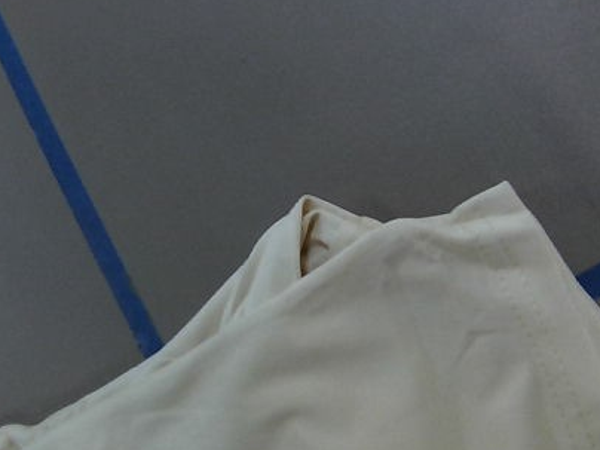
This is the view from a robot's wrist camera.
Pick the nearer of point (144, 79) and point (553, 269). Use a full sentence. From the camera's viewpoint, the closer of point (144, 79) and point (553, 269) is point (553, 269).
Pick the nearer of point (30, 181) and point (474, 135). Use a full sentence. From the camera's viewpoint, the closer of point (30, 181) and point (474, 135) is point (474, 135).
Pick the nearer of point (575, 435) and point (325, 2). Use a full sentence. From the camera's viewpoint, the closer of point (575, 435) and point (325, 2) is point (575, 435).
